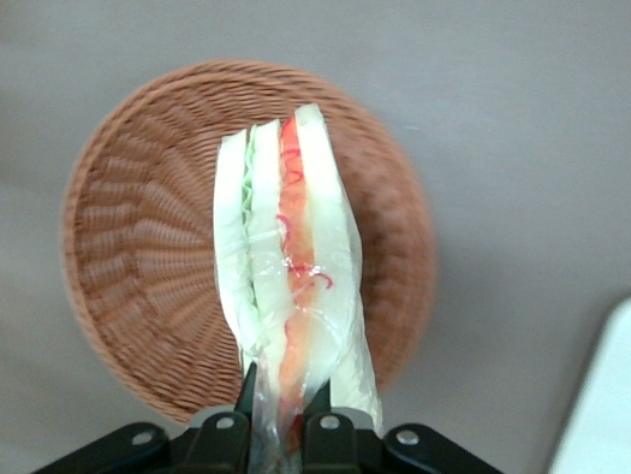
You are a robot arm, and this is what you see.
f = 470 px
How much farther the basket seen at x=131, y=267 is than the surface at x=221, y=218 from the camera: 24.7 cm.
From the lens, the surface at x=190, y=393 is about 39.1 cm away.
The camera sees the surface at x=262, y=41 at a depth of 37.5 cm.
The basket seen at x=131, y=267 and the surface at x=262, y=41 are 22.1 cm apart.
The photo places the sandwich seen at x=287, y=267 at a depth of 14.9 cm.
